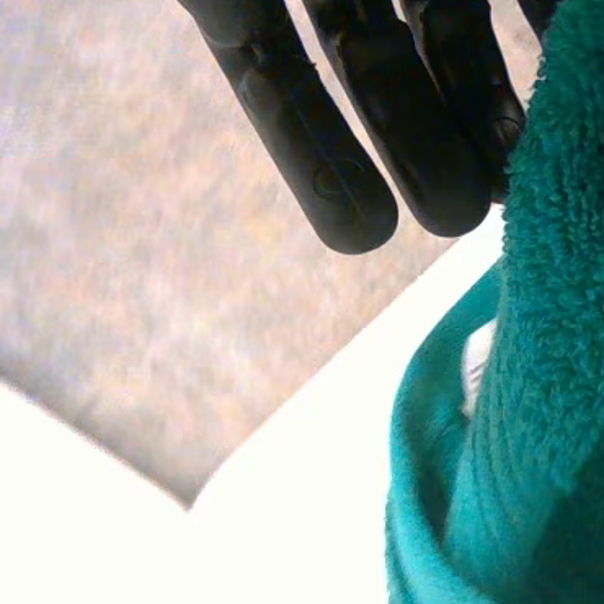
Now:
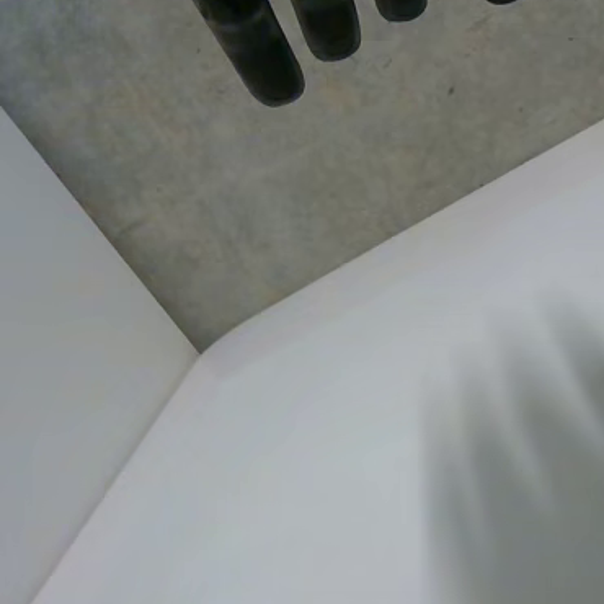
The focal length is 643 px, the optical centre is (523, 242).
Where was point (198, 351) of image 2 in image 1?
[187, 507]
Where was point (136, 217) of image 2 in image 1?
[92, 397]
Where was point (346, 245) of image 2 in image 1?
[309, 364]
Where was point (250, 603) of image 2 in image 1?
out of view
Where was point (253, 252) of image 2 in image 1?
[219, 396]
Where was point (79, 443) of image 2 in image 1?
out of view
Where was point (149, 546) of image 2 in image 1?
out of view
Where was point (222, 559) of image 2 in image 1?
out of view
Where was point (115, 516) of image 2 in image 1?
out of view
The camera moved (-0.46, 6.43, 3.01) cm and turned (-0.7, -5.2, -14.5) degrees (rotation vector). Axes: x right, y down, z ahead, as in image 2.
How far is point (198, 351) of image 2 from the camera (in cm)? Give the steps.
Match in image 1: (187, 507)
Lens distortion: small
Without the rotation = (187, 507) rotated by (0.7, 5.2, 14.5) degrees = (208, 405)
Parallax in y = 405 - 351 = 54 px
Pixels from centre = 405 - 242 = 163 px
Depth = (focal length × move down - pixels from centre × move ahead) / parallax = (643 × 6.43 - 163 × 3.01) / 54 = (4134.49 - 490.63) / 54 = 3643.86 / 54 = 67.5 cm
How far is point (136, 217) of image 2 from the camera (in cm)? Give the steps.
Match in image 1: (92, 397)
Lens distortion: too large to triangulate
Depth ≈ 61.8 cm
